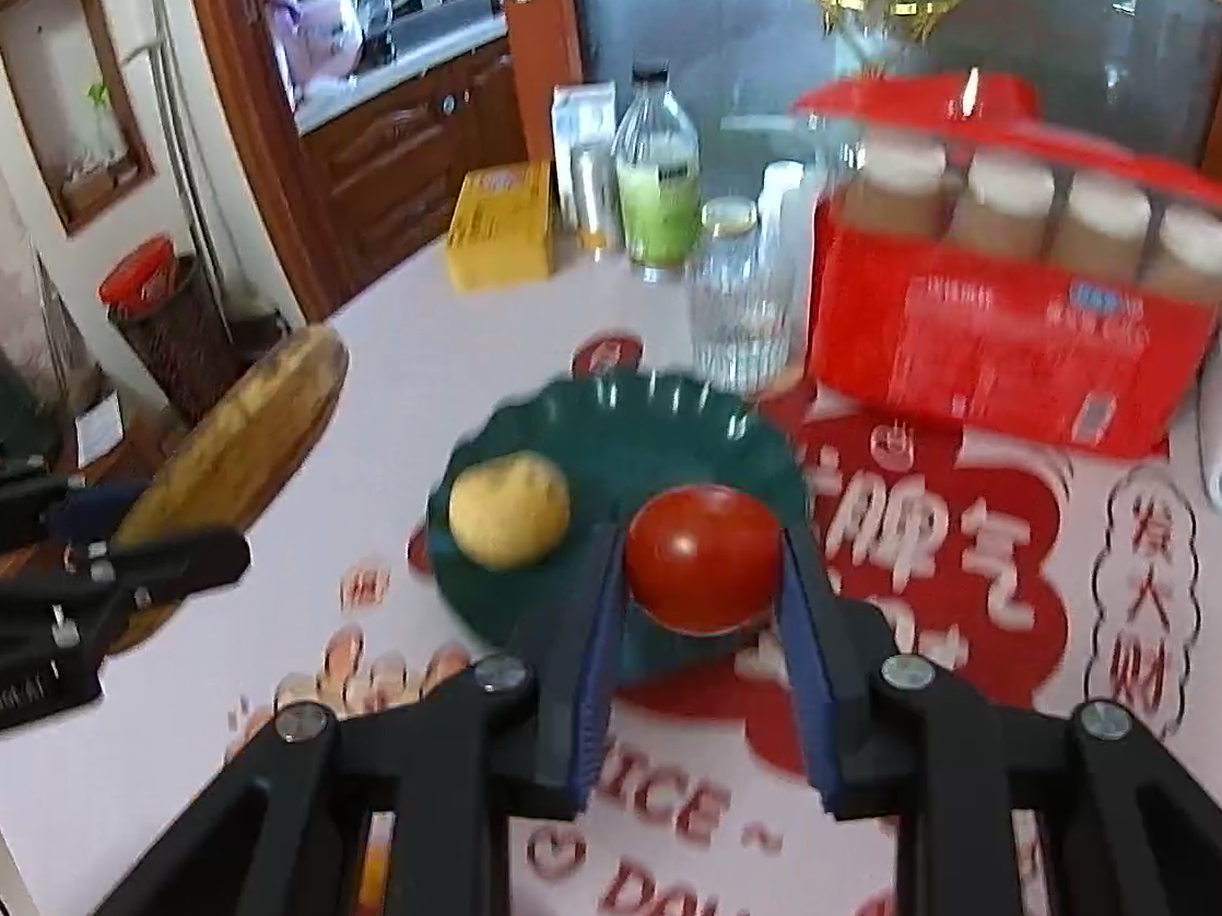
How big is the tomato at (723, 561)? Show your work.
Actual size ≈ 2.8 cm
Edges: (624, 561), (783, 561)
Apparent size = 783 − 624 = 159 px
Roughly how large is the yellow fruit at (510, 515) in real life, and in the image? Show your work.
Actual size ≈ 6.6 cm
Edges: (494, 460), (526, 566)
Apparent size = √((526 − 494)² + (566 − 460)²) = 111 px
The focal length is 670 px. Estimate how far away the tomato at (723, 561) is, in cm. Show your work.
Depth = focal length × actual size ÷ apparent size = 670 × 2.8 ÷ 159 = 11.8 cm
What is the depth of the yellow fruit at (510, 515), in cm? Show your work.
Depth = focal length × actual size ÷ apparent size = 670 × 6.6 ÷ 111 = 39.8 cm
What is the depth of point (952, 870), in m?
0.047
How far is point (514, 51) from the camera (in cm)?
65.8
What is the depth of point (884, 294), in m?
0.415
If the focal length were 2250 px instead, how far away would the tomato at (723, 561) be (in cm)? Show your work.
Depth = focal length × actual size ÷ apparent size = 2250 × 2.8 ÷ 159 = 39.6 cm
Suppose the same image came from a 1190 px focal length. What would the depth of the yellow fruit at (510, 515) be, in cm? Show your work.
Depth = focal length × actual size ÷ apparent size = 1190 × 6.6 ÷ 111 = 70.8 cm
